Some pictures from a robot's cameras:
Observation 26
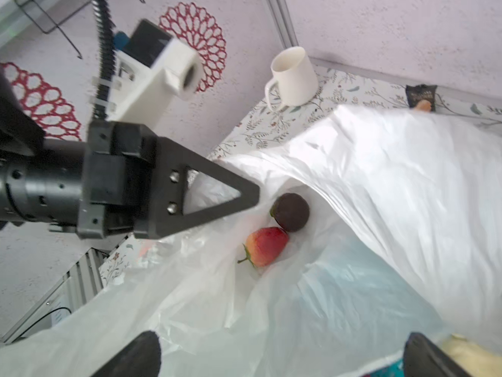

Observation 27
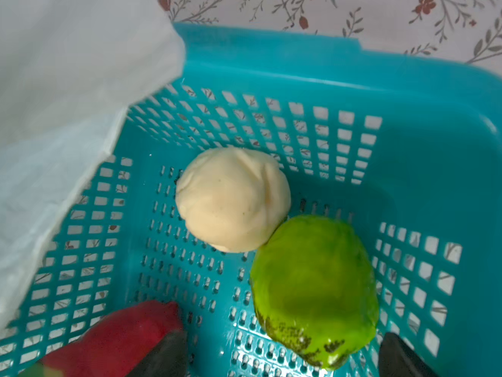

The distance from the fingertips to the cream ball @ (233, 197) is 2.8 inches.
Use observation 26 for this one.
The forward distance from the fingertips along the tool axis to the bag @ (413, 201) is 2.9 inches.
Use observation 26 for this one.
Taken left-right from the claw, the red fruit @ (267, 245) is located 0.8 inches to the left.
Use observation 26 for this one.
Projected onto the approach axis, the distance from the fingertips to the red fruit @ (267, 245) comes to 9.8 inches.
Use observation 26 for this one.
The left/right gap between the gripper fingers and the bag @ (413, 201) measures 3.2 inches to the right.
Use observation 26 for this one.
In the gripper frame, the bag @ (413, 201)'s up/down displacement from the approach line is 0.8 inches up.
